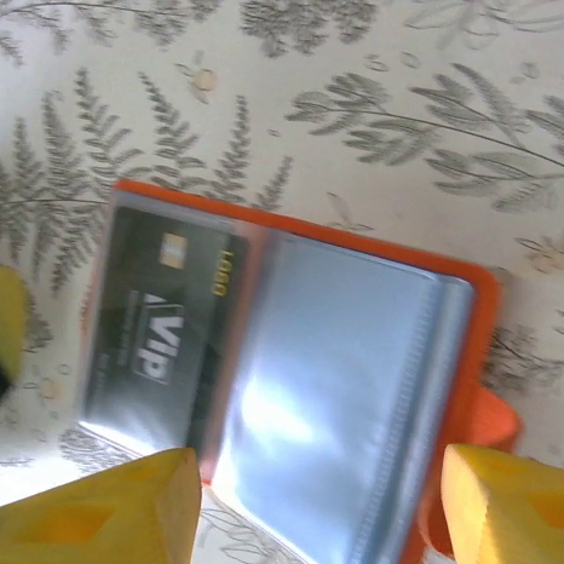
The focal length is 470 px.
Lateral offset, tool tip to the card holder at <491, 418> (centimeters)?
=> Should be 5.0 centimetres right.
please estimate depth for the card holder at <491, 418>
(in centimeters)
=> Estimated at 13.5 centimetres.
